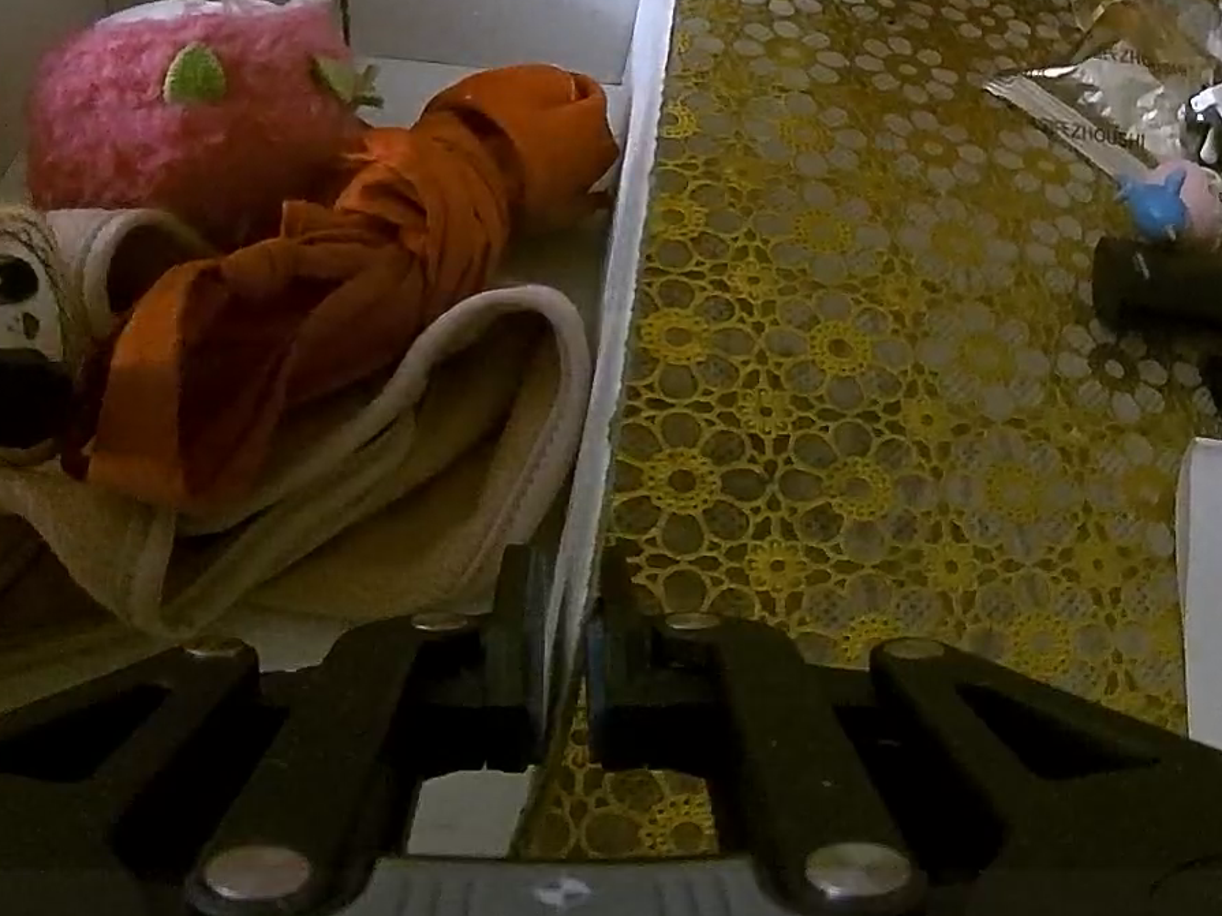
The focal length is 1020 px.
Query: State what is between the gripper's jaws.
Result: The thin white edge of a container
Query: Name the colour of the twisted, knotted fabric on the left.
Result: Orange
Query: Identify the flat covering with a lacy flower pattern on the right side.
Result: It is a lace-patterned tablecloth.
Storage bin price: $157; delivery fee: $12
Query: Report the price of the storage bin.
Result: $157
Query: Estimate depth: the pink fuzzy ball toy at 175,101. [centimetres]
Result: 21.5
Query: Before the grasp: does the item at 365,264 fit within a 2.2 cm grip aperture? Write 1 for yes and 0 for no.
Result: 0
